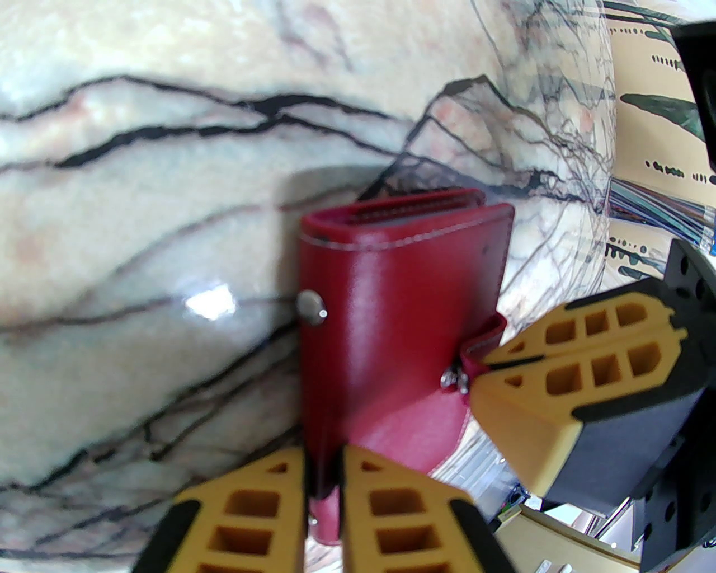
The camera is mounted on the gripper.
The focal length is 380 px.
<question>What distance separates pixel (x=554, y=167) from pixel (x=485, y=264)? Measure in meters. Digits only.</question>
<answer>0.126</answer>
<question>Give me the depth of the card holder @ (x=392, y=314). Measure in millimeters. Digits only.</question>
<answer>75</answer>
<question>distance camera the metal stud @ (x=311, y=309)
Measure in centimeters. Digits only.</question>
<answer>6.9</answer>
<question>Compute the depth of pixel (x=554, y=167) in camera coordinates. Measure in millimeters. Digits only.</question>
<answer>171</answer>
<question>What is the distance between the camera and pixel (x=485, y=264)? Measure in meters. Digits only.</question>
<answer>0.096</answer>
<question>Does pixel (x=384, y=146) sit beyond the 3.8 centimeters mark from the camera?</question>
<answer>yes</answer>
